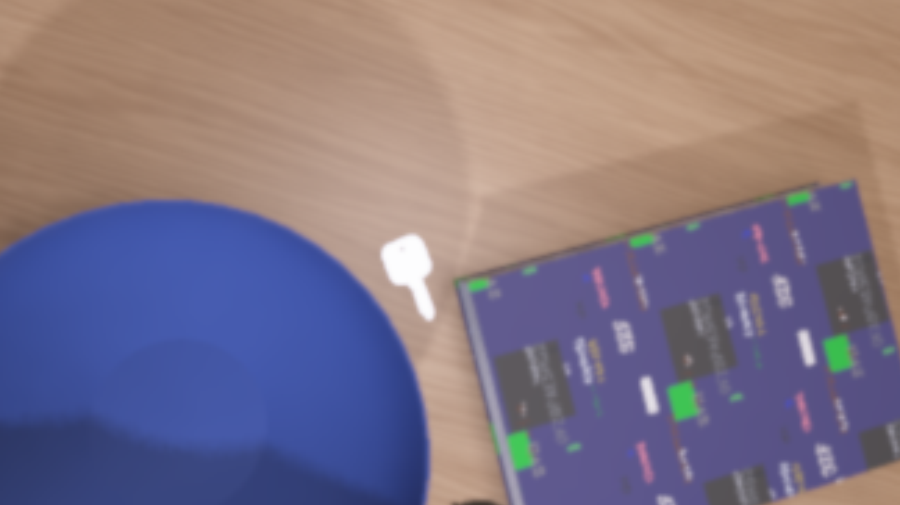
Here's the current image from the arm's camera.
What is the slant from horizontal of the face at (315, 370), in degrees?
Around 35°
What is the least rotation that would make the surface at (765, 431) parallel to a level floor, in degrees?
Around 0°
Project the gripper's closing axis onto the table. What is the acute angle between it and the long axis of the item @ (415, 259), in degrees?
Around 70°
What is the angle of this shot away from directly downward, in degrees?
Around 14°
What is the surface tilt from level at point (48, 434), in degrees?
Around 29°
